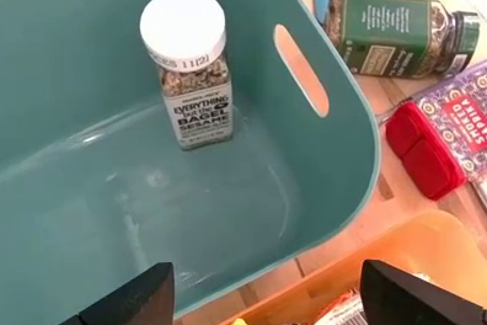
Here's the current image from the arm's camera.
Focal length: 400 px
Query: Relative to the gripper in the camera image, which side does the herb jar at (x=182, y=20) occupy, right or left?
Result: Left
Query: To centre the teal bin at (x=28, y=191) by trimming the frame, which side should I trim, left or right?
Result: Right
